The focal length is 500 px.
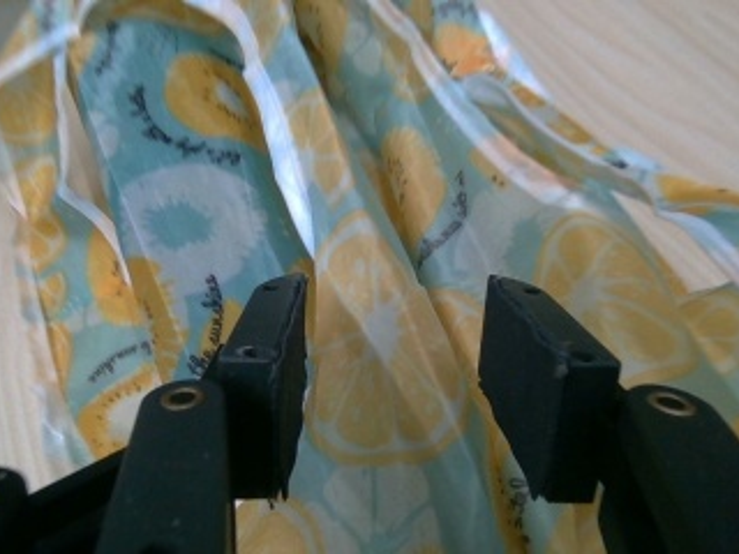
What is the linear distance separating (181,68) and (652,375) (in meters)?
0.170

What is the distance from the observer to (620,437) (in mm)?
67

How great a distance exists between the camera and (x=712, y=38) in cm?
25.2

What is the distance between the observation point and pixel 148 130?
0.160 metres

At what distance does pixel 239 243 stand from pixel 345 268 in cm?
4.0

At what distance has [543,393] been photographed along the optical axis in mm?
75

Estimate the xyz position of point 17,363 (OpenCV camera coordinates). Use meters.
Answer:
(-0.140, 0.034, 0.191)

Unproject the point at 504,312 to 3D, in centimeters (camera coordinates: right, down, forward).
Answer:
(2.4, 0.6, 9.0)

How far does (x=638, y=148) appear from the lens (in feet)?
0.744

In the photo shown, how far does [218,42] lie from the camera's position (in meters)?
0.180

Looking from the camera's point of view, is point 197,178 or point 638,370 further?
point 197,178

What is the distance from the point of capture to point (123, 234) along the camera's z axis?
0.482ft

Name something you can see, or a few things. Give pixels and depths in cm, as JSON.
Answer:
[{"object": "bag", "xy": [366, 231], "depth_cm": 12.4}]

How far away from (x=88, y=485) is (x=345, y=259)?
7.5cm

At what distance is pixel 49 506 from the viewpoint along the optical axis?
0.189 feet

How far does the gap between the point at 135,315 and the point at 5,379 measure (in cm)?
5.9

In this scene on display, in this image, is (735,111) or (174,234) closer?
(174,234)

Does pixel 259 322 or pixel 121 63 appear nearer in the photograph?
pixel 259 322
